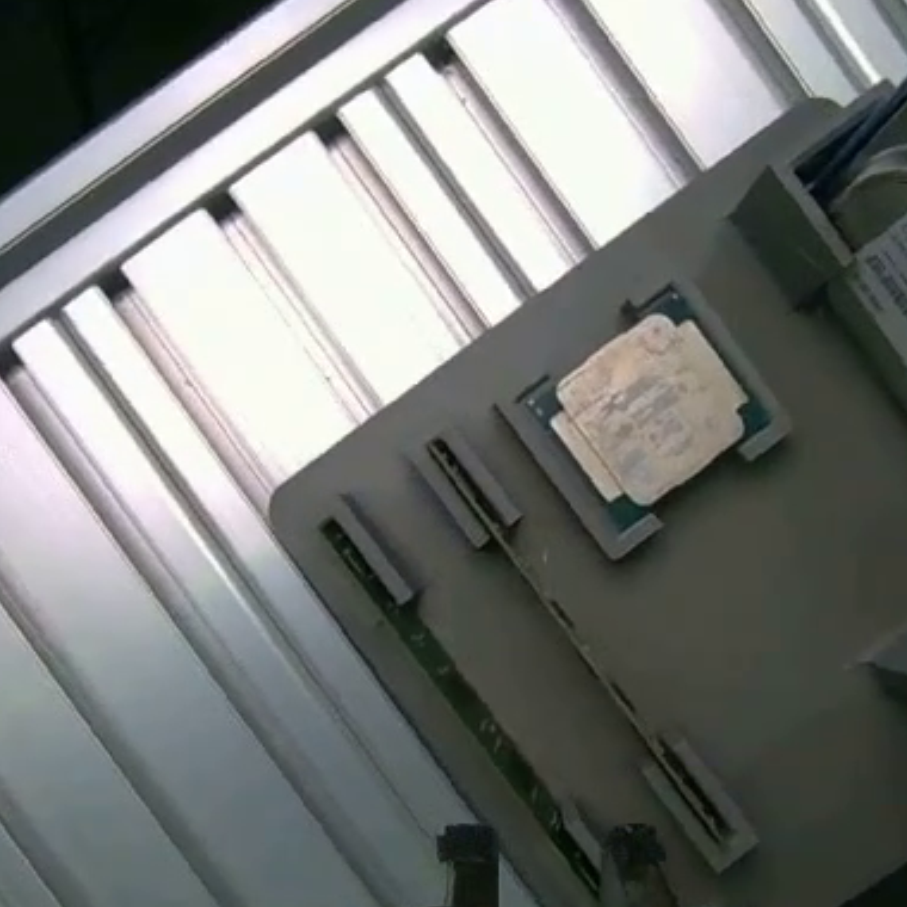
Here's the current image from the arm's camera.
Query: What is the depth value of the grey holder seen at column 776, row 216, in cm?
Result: About 24.8cm from the camera.
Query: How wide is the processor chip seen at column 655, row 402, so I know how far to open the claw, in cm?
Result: I'd put it at 4.9cm.
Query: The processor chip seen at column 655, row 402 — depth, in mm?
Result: About 259mm.
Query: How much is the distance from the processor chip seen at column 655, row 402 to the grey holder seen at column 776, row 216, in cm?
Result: approx 5.8cm
